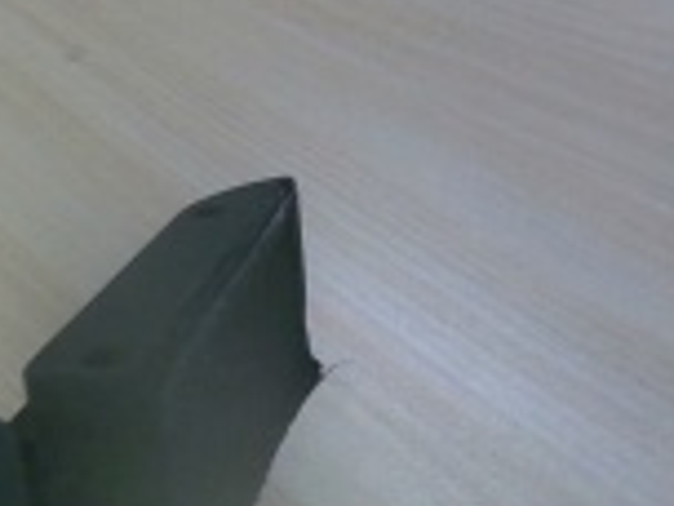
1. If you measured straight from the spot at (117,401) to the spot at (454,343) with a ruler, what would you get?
approximately 11.3 centimeters
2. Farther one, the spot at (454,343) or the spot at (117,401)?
the spot at (454,343)
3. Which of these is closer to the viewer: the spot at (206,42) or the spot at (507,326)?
the spot at (507,326)
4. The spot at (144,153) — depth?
approximately 23.8 centimeters
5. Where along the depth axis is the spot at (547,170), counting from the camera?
approximately 19.1 centimeters
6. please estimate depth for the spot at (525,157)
approximately 19.5 centimeters
